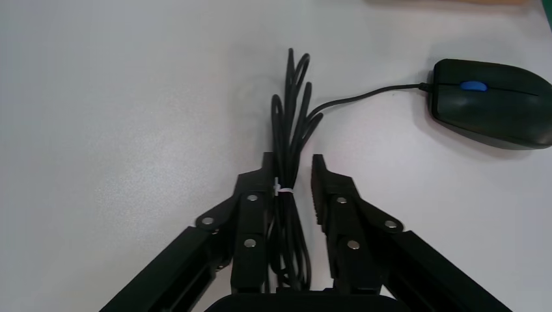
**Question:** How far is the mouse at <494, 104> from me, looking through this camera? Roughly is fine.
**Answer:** 198 millimetres.

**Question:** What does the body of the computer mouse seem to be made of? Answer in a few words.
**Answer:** Dark plastic, it seems

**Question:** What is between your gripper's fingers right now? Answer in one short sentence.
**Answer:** A bundled black cable is between my gripper's fingers, though I can't tell whether they are gripping it firmly.

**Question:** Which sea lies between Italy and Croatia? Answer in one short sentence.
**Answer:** The Adriatic Sea lies between Italy and Croatia.

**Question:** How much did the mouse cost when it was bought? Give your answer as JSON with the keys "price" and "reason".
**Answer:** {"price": null, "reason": "I can't tell what it cost from a photo."}

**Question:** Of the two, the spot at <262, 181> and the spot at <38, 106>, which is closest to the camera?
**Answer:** The spot at <262, 181>, it seems.

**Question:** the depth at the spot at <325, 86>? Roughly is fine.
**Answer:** Roughly 200 millimetres.

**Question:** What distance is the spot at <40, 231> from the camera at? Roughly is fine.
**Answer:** Maybe 157 millimetres.

